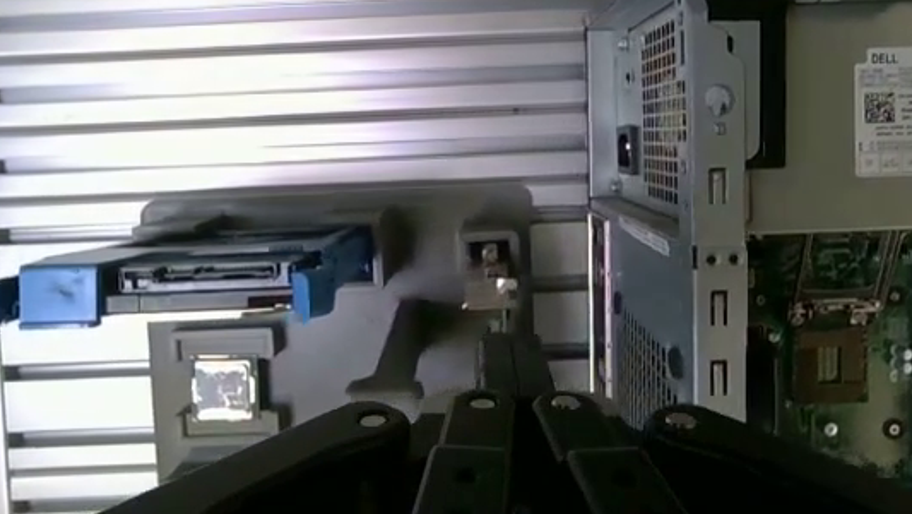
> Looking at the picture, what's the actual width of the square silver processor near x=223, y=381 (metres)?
0.035 metres
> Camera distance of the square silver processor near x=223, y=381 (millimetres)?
366 millimetres
